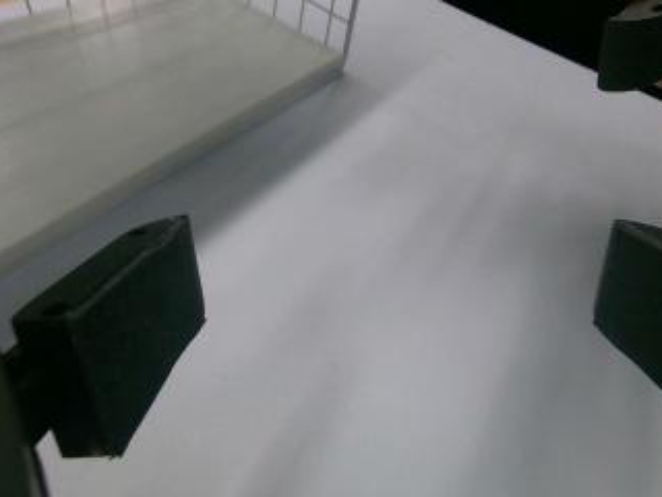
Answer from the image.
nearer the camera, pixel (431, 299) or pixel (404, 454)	pixel (404, 454)
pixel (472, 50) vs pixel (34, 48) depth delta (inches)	6
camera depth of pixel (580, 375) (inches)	8
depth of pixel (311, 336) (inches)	8
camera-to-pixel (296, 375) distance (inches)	7
